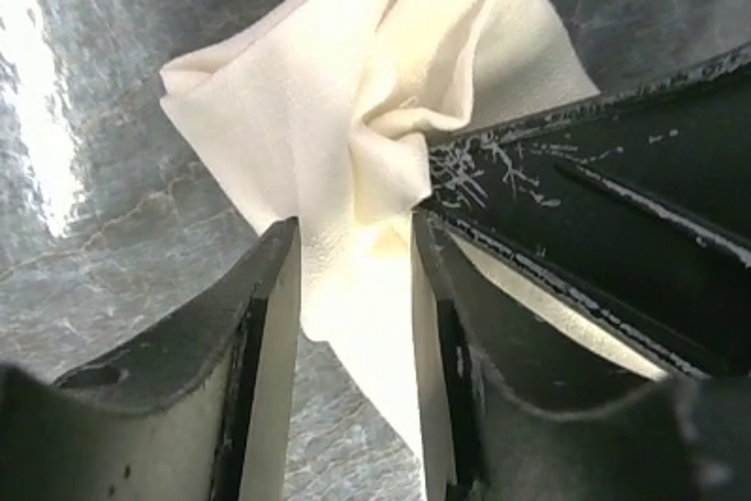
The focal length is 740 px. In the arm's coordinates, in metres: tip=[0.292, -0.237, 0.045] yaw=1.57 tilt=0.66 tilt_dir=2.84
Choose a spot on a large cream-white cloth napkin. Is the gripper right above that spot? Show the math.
Large cream-white cloth napkin: pixel (371, 96)
Spot straight below the gripper: (336, 207)
Error right in the image ≈ 0.008 m
Error up in the image ≈ 0.025 m
Image right, in the arm's axes = (cos(yaw), sin(yaw)) = (cos(1.57), sin(1.57)) = (0.001, 1.000)
Image up, in the arm's axes = (-sin(yaw), cos(yaw)) = (-1.000, 0.001)
Move = error right × image right + error up × image up = 0.008 × (0.001, 1.000) + 0.025 × (-1.000, 0.001) = (-0.025, 0.008) m
Goal = tip + move = (0.292, -0.237) + (-0.025, 0.008) = (0.267, -0.229) m
Length of the move = √((-0.025)² + 0.008²) = 0.026 m
Lined up (within 0.02 m)? 0.026 ≥ 0.02, so no
